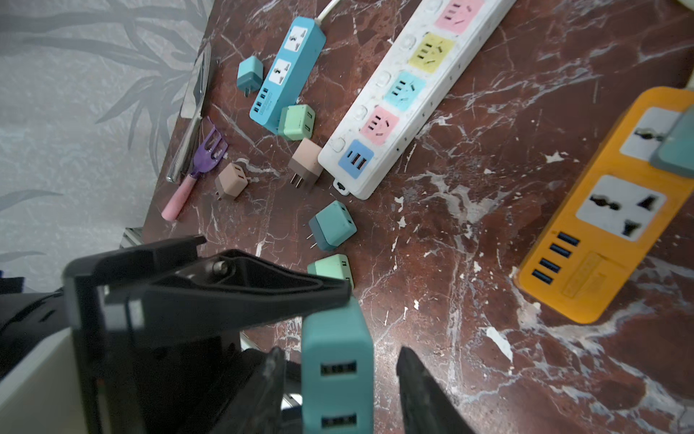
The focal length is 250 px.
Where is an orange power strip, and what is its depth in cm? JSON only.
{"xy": [600, 239], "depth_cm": 17.1}
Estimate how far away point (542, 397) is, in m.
0.20
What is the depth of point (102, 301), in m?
0.09
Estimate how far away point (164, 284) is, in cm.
9.3
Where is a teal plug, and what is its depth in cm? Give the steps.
Location: (338, 361)
Edge pixels: (301, 365), (373, 365)
Apparent size = 373 − 301 = 72 px
Physical size ≈ 2.5 cm
Distance from the camera = focal length × physical size ÷ apparent size = 250 × 2.5 ÷ 72 = 8.7 cm
